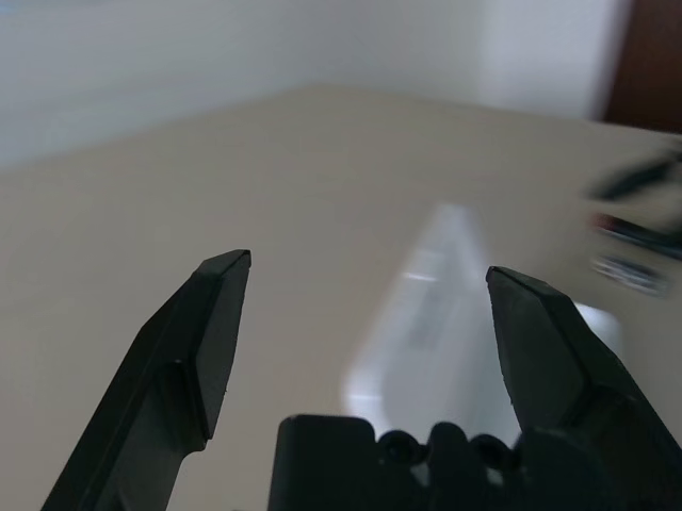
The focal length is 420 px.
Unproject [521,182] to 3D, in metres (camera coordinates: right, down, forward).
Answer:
(0.225, -0.092, 0.524)

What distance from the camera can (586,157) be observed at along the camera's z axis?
0.559 m

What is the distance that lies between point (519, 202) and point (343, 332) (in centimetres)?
27.4

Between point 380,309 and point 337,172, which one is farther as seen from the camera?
point 337,172

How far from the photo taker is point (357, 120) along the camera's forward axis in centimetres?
83.1

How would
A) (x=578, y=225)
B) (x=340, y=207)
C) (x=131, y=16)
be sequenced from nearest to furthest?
(x=578, y=225), (x=340, y=207), (x=131, y=16)

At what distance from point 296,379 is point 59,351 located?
0.741ft

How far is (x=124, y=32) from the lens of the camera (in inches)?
32.24

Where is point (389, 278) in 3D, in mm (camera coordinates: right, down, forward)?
(45, 21, 397)

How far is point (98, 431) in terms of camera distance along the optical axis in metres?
0.065

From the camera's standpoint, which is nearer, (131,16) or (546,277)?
(546,277)

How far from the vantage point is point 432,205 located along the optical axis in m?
0.505

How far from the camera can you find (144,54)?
2.798 ft

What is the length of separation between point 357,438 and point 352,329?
28.7 cm

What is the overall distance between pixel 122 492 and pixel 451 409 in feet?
0.704

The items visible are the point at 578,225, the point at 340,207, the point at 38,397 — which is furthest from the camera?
the point at 340,207

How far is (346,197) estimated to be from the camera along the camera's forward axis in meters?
0.551

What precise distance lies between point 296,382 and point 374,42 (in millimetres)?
944

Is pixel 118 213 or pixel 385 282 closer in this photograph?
pixel 385 282

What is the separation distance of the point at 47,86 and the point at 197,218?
0.511 m

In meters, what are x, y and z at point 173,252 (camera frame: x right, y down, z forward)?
(-0.196, -0.004, 0.491)

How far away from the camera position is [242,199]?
1.943 feet

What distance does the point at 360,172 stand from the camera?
613 millimetres
